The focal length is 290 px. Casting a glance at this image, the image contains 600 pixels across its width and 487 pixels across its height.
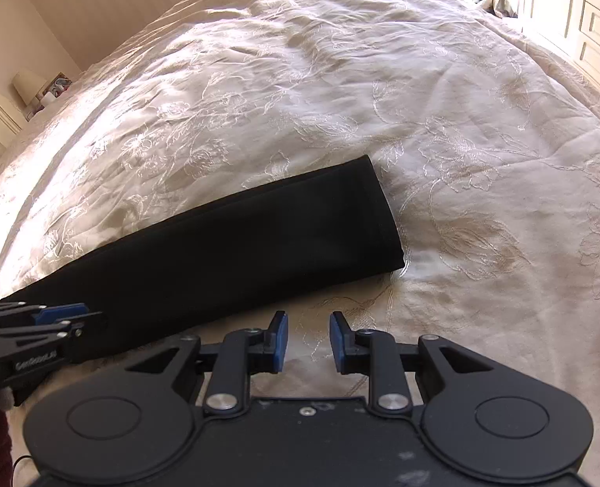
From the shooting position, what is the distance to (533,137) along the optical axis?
18.8 centimetres

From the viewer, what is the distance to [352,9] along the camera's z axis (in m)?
0.407

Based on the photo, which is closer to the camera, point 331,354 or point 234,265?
point 331,354

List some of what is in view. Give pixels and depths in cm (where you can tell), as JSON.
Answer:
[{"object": "pants", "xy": [223, 256], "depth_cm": 20.9}, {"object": "dark red sleeve", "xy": [0, 440]}, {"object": "lampshade", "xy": [31, 88]}]

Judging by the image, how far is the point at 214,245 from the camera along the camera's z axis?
215 mm

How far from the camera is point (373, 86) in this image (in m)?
0.271

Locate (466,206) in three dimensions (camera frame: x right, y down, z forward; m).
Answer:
(0.116, -0.026, 0.179)

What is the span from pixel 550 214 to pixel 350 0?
1.803ft

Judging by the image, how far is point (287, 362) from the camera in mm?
165

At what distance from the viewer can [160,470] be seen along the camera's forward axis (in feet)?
0.112

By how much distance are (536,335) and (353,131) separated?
0.216 meters

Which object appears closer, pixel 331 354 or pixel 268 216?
pixel 331 354

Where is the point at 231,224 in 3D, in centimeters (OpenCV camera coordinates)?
(-5.2, -1.4, 21.7)

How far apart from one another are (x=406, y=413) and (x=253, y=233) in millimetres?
173

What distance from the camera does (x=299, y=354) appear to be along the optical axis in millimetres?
165

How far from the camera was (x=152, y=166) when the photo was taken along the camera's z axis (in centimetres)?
31.7

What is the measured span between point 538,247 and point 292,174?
0.198 m
